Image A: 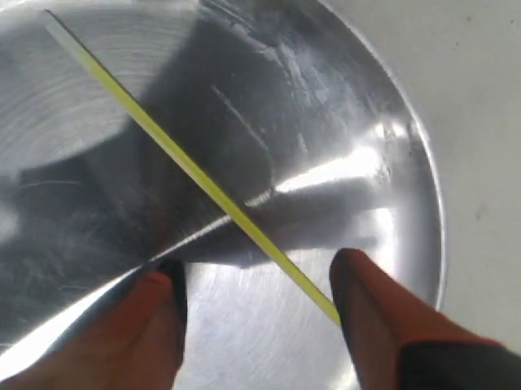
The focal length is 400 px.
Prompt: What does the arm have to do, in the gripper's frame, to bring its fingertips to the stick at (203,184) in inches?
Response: 1.0 inches to the left, 0.4 inches up and 2.4 inches forward

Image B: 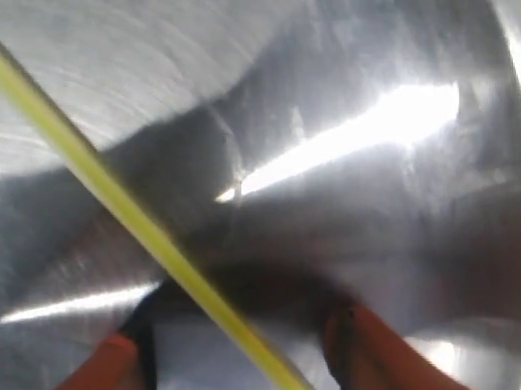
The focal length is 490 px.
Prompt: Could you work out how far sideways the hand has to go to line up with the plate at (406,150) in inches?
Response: 1.4 inches to the right

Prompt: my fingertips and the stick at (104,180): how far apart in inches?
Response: about 2.1 inches

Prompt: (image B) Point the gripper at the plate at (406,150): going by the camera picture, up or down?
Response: up

